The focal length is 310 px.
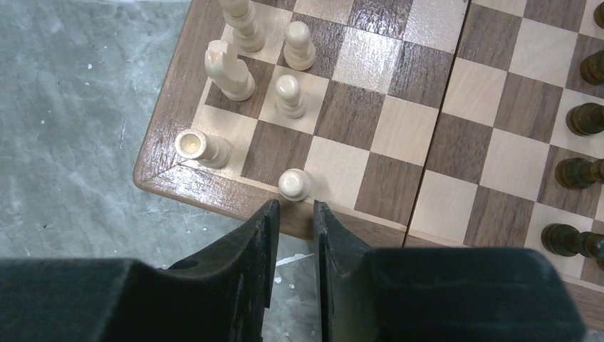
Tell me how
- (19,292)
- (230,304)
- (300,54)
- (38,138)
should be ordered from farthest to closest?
(38,138), (300,54), (230,304), (19,292)

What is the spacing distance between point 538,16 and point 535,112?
52mm

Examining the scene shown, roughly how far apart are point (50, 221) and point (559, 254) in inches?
10.93

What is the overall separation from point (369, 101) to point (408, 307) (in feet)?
0.457

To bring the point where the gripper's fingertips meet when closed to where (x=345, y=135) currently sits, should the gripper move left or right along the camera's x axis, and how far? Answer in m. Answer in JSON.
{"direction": "right", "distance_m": 0.025}

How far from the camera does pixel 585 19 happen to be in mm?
160

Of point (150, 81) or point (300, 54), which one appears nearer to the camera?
point (300, 54)

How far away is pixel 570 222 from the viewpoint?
152mm

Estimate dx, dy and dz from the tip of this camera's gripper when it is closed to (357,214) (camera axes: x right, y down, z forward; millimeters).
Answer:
(31, 4, 5)

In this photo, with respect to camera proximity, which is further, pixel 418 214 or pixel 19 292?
pixel 418 214

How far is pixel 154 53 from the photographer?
0.190 metres

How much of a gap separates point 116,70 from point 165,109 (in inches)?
2.35

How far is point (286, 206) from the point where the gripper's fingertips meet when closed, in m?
0.009

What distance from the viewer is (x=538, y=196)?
0.153 metres

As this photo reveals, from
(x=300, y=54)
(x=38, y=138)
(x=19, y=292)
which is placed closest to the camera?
(x=19, y=292)

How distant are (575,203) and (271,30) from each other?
179 millimetres

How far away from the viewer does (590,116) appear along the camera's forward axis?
146mm

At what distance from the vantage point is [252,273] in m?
0.085

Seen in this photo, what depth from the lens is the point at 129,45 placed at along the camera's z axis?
19.1 cm

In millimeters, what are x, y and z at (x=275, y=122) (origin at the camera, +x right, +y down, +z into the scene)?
(-17, -24, 160)

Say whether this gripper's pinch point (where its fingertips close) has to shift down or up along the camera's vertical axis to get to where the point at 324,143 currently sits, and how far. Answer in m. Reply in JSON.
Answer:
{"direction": "up", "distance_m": 0.032}

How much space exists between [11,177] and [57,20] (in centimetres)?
10.2

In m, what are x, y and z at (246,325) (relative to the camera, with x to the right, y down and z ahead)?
(-0.015, 0.039, 0.078)

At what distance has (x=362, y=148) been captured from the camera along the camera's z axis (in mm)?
157

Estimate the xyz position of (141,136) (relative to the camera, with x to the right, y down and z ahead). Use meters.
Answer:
(-0.101, -0.020, 0.187)

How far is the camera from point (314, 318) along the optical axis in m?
0.176
